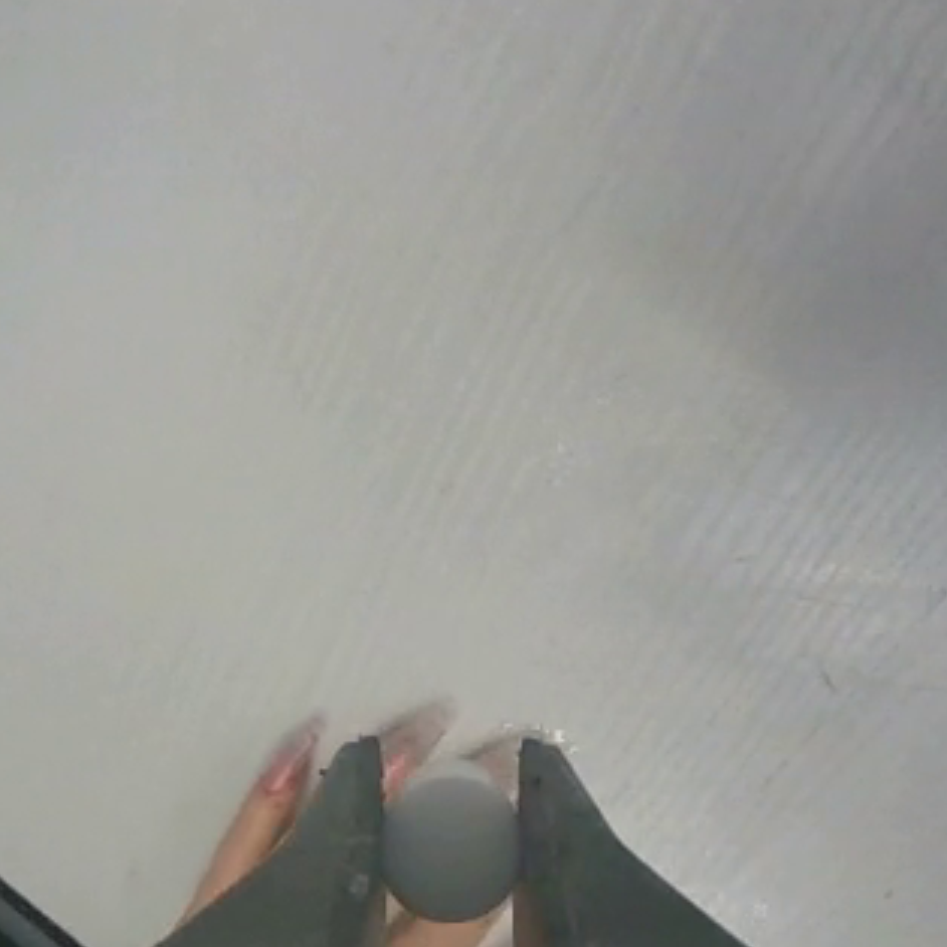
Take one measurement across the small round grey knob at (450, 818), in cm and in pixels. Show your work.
True size ≈ 1.7 cm
Opposite edges: (450, 761), (450, 921)
Size in pixels = 921 − 761 = 160 px
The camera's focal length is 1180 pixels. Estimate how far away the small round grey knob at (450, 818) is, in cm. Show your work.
Distance = focal length × true size ÷ size in pixels = 1180 × 1.7 ÷ 160 = 12.5 cm
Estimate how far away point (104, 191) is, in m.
0.252
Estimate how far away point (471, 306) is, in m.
0.227
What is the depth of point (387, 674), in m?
0.272
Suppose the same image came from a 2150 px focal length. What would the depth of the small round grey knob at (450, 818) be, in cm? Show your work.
Distance = focal length × true size ÷ size in pixels = 2150 × 1.7 ÷ 160 = 22.8 cm
